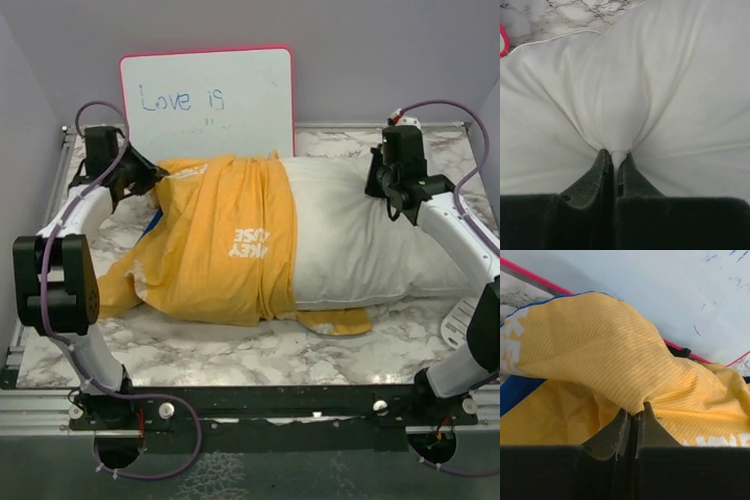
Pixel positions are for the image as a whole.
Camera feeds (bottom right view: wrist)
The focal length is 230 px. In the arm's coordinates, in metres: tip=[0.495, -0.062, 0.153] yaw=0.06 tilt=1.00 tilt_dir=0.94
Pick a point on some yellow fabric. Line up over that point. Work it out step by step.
Yellow fabric: at (635, 409)
Spot straight below the gripper: (553, 381)
Offset right in the image ≈ -0.021 m (measured in the arm's xy plane; from this camera angle, the point appears right of the landing spot)
Offset up in the image ≈ 0.007 m (measured in the arm's xy plane; from this camera angle, the point appears below the landing spot)
Image right, in the arm's axes = (cos(yaw), sin(yaw)) = (cos(0.06), sin(0.06)) = (0.998, 0.060)
Image up, in the arm's axes = (-sin(yaw), cos(yaw)) = (-0.060, 0.998)
Move = offset right × image right + offset up × image up = -0.021 × (0.998, 0.060) + 0.007 × (-0.060, 0.998) = (-0.021, 0.006) m
Goal = tip + move = (0.495, -0.062) + (-0.021, 0.006) = (0.474, -0.056) m
Length of the move = √((-0.021)² + 0.006²) = 0.022 m
Lined up to begin with (within 0.02 m)? 0.022 ≥ 0.02, so no
